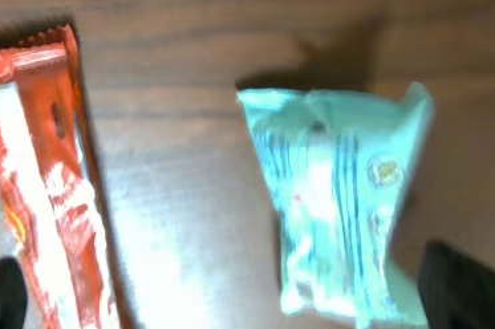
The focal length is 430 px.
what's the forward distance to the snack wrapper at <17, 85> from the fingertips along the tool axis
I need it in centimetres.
approx. 10.5 cm
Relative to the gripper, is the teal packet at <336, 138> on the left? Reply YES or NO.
NO
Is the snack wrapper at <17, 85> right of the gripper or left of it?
left
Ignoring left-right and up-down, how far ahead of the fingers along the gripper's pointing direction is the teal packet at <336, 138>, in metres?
approx. 0.082 m
